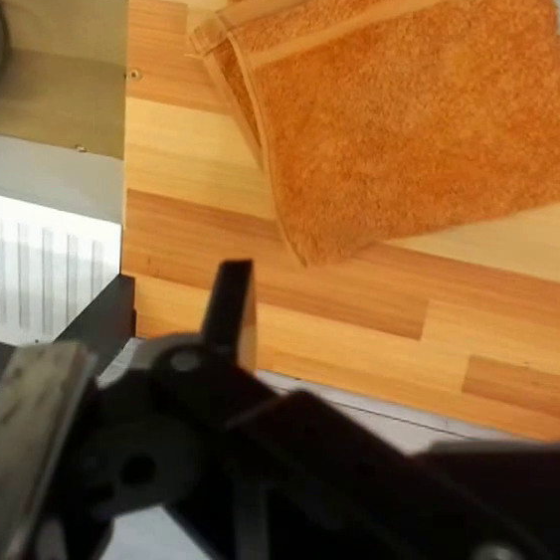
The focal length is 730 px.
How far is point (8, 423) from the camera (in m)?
0.094
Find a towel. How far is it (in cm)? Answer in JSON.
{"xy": [383, 64], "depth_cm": 38.2}
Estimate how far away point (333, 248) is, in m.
0.425
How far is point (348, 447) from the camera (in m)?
0.085
